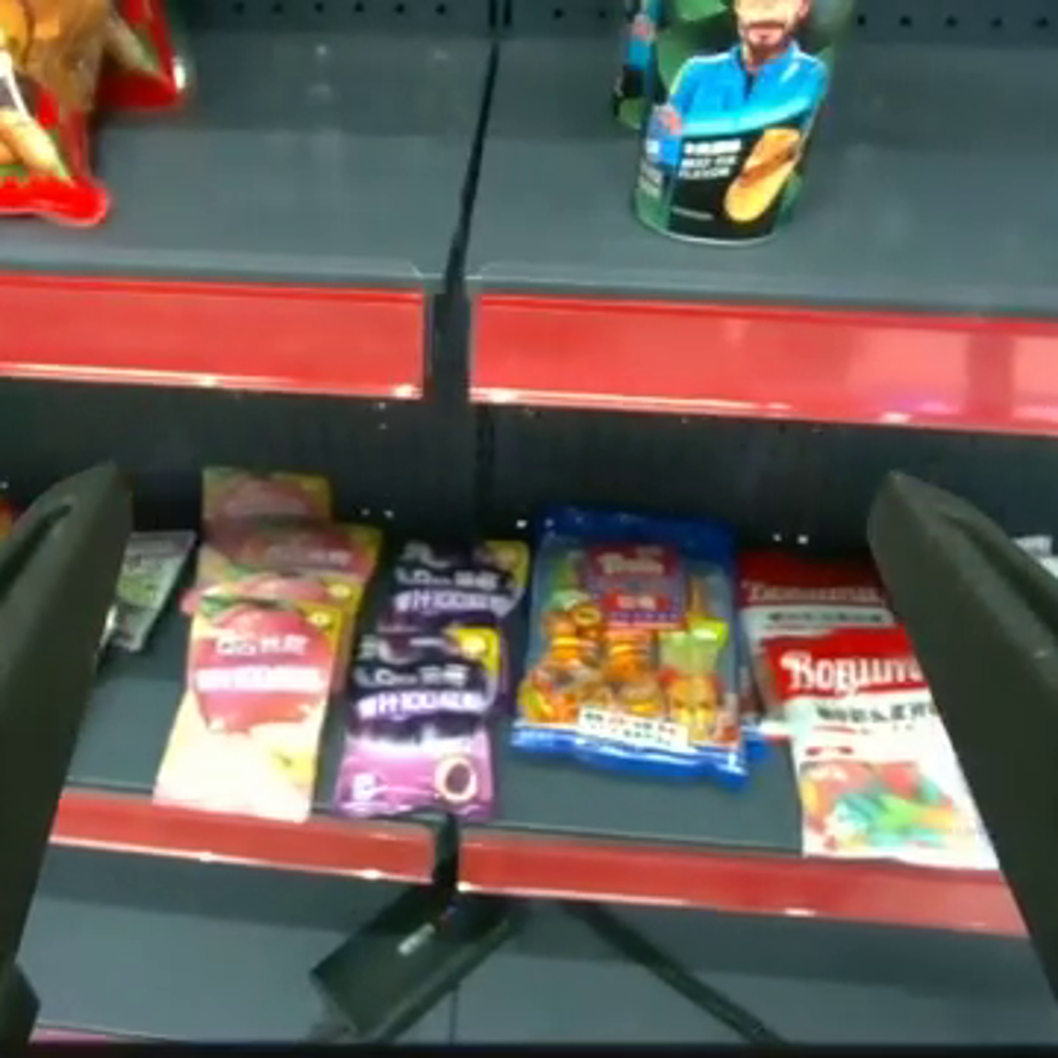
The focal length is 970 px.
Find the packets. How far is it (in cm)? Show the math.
Position in the image: (407, 677)
Opposite edges: (353, 667), (510, 689)
Apparent size = sqrt((510 - 353)**2 + (689 - 667)**2) = 159 px
Real size ~ 11.9 cm
Depth = focal length * real size / apparent size = 970 * 11.9 / 159 = 72.6 cm
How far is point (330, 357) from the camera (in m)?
0.373
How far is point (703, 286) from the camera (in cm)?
35.5
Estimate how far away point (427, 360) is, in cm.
36.9
